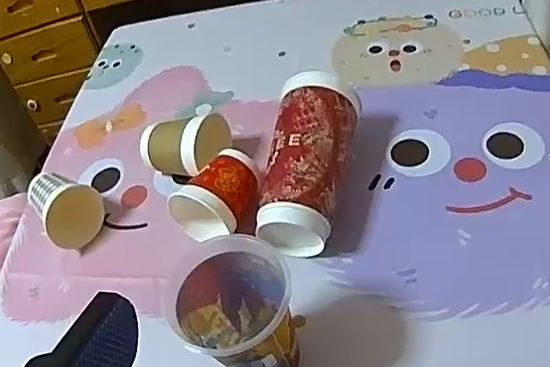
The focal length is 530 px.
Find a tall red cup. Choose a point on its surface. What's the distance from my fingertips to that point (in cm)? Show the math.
Where the fingertips would meet: at (355, 301), depth ~ 12.9 cm
Tall red cup: at (316, 117), depth ~ 50.8 cm
Ahead = object depth - fingertip depth = 50.8 - 12.9 = 37.9 cm
Right of the fingertips ~ -3.4 cm
Down from the fingertips ~ -7.4 cm
Straight-line distance = sqrt(ahead**2 + right**2 + down**2) = sqrt(37.9**2 + (-3.4)**2 + (-7.4)**2) = 38.8 cm
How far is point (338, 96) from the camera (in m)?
0.533
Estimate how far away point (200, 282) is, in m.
0.373
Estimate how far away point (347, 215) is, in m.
0.519
